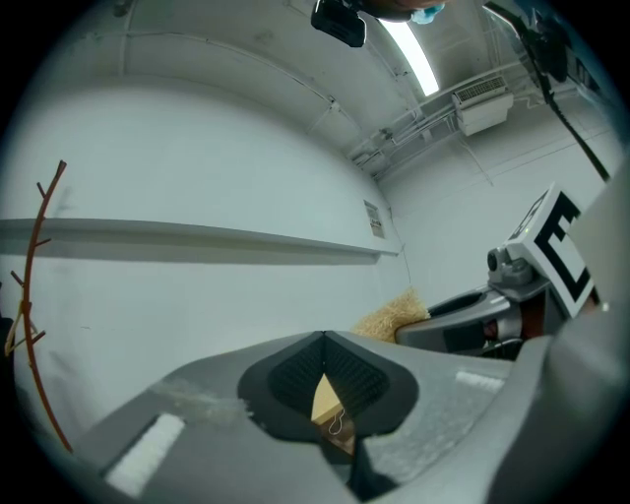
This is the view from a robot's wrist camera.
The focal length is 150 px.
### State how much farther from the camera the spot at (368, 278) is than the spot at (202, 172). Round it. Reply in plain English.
Around 108 centimeters, I think.

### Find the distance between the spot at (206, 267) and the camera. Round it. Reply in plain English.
Roughly 72 centimeters.

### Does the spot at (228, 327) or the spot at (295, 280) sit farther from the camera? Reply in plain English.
It's the spot at (295, 280).

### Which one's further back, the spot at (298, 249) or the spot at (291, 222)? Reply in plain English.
It would be the spot at (298, 249).

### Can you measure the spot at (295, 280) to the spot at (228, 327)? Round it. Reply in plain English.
55 centimeters or so.

